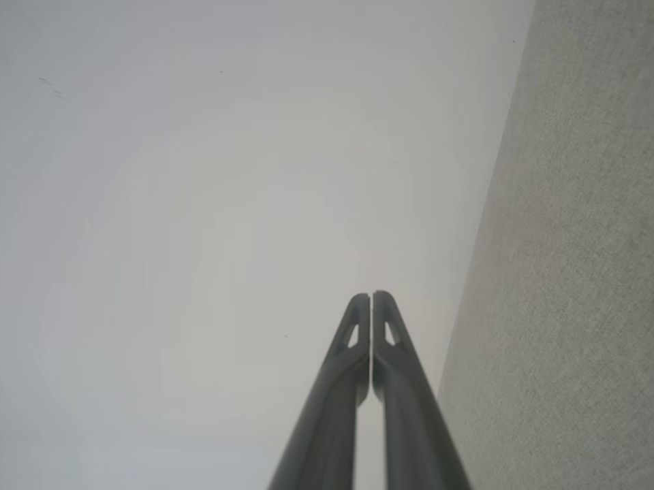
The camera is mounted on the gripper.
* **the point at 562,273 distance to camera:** 21.4 centimetres
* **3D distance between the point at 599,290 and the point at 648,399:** 6.0 centimetres
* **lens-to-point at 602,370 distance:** 17.3 centimetres
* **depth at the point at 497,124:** 52.0 centimetres
